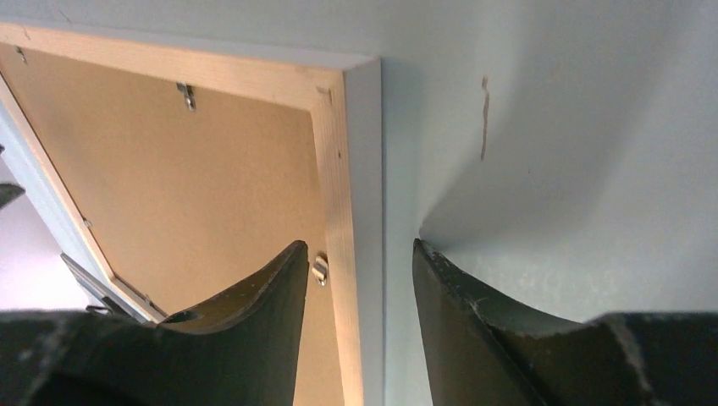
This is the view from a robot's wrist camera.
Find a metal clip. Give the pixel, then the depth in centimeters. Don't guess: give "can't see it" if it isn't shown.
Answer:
(319, 269), 18.0 centimeters
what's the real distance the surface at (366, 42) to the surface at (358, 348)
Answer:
14.0 centimeters
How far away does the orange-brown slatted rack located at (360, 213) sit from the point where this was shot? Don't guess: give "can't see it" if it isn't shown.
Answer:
can't see it
